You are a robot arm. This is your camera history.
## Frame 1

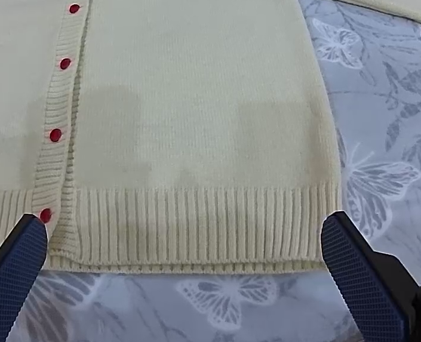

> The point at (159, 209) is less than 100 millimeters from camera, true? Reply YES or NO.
NO
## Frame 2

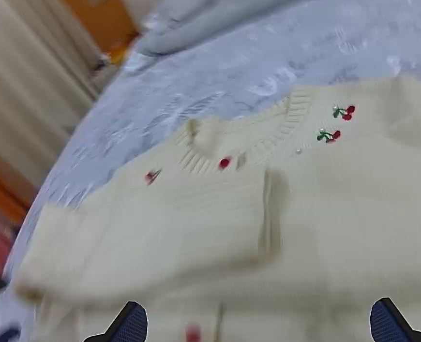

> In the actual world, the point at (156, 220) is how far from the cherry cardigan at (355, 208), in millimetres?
177
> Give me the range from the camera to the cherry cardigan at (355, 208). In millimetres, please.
193
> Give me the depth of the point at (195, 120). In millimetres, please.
387
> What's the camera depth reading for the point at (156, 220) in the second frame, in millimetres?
281
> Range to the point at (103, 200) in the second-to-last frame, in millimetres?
289
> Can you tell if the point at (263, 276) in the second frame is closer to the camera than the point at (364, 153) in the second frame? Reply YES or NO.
YES
